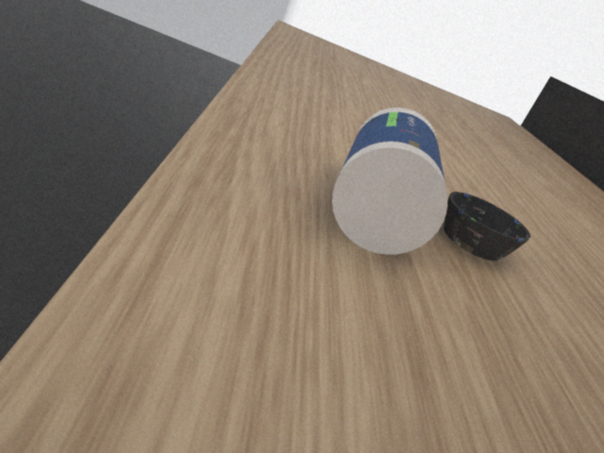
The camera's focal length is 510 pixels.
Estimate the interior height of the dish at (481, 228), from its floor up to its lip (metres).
0.022 meters.
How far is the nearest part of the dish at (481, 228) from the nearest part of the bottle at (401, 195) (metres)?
0.018 meters.
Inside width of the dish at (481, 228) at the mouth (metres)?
0.064 meters.
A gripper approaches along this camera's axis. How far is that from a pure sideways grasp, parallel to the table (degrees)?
26 degrees.
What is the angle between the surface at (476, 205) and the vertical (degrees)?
15 degrees.
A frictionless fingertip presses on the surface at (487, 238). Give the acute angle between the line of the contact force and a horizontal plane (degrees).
17 degrees.
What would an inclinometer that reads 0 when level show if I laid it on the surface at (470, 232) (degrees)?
72 degrees.
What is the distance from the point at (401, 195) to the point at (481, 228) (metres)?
0.099 meters.
